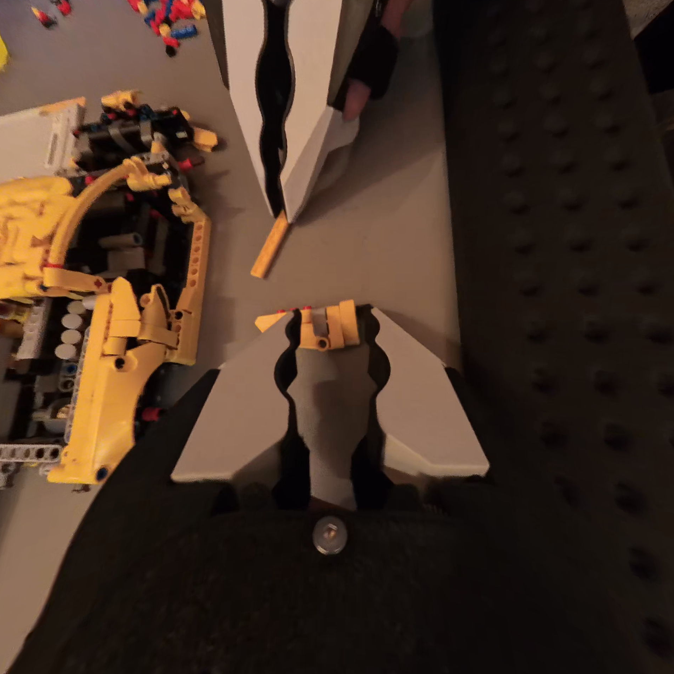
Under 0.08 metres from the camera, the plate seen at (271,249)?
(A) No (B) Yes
A
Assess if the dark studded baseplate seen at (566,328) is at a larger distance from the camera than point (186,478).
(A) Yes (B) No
A
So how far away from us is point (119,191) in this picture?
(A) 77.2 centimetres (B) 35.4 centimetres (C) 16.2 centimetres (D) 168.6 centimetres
C
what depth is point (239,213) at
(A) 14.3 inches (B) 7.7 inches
B
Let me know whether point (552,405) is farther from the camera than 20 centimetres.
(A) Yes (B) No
B
